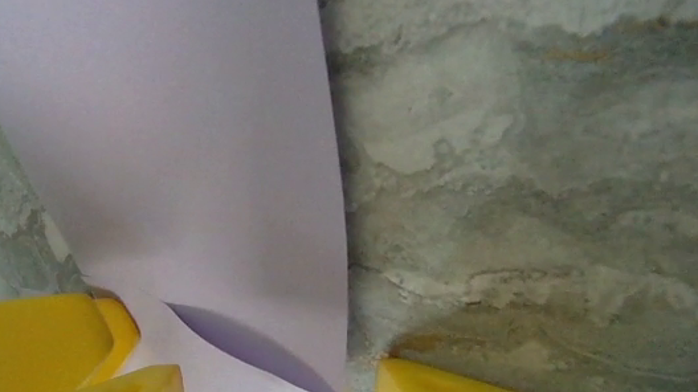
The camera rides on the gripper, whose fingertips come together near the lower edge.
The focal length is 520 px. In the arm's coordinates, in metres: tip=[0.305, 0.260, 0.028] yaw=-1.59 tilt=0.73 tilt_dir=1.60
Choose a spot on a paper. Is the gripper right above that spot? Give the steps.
Paper: at (131, 15)
Going straight down, the gripper lands at: (318, 353)
Error right in the picture: about -0.042 m
Error up in the picture: about 0.060 m
Picture right, in the arm's axes = (cos(yaw), sin(yaw)) = (cos(-1.59), sin(-1.59)) = (-0.019, -1.000)
Picture up, in the arm's axes = (-sin(yaw), cos(yaw)) = (1.000, -0.019)
Move = error right * picture right + error up * picture up = -0.042 * (-0.019, -1.000) + 0.060 * (1.000, -0.019) = (0.061, 0.041) m
New position = tip + move = (0.305, 0.260) + (0.061, 0.041) = (0.366, 0.301) m
Length of the move = sqrt(0.061^2 + 0.041^2) = 0.073 m
Lined up (within 0.02 m)? 0.073 >= 0.02, so no
